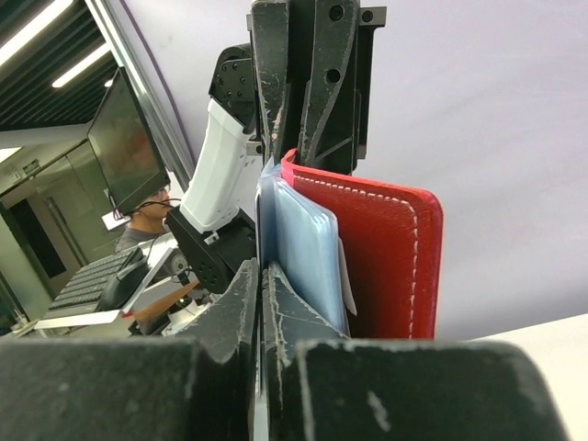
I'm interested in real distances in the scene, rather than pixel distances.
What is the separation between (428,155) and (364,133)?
470mm

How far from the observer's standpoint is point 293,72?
0.745 feet

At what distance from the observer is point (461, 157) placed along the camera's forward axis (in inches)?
26.67

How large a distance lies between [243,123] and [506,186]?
493 millimetres

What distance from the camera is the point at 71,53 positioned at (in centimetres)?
334.4

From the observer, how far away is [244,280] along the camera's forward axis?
4.61 inches

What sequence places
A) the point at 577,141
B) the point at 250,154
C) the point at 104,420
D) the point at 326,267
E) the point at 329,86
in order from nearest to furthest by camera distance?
the point at 104,420
the point at 326,267
the point at 329,86
the point at 250,154
the point at 577,141

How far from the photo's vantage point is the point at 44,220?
191.08 inches

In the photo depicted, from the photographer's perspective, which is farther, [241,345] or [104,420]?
[241,345]

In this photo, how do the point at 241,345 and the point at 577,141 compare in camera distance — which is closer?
the point at 241,345

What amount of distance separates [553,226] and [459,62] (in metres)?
0.307

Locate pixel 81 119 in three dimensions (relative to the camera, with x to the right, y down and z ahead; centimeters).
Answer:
(-260.5, -123.0, 465.7)

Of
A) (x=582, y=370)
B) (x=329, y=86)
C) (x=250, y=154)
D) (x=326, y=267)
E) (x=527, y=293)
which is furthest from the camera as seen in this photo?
(x=527, y=293)

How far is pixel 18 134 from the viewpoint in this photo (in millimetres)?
4045

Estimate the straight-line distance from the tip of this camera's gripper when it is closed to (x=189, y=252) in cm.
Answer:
37.3

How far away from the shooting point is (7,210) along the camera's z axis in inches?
189.18

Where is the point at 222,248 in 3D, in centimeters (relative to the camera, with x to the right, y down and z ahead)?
(-9.0, 3.5, 49.4)

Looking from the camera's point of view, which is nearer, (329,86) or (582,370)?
(329,86)

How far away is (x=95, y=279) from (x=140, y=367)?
806mm

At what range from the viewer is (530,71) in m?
0.617

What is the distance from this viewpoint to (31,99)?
3693 mm

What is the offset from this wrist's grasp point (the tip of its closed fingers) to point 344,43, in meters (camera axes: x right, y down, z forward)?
(0.039, -0.110, 0.060)

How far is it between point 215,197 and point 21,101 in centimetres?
418.9

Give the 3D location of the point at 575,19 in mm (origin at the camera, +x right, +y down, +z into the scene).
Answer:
(394, -282, 586)

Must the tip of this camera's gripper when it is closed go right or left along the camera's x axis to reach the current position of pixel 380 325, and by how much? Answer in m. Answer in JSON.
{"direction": "right", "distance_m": 0.036}

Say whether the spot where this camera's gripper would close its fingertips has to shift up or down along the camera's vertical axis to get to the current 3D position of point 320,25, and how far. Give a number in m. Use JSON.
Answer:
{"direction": "up", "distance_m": 0.119}

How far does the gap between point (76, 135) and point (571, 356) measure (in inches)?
200.97
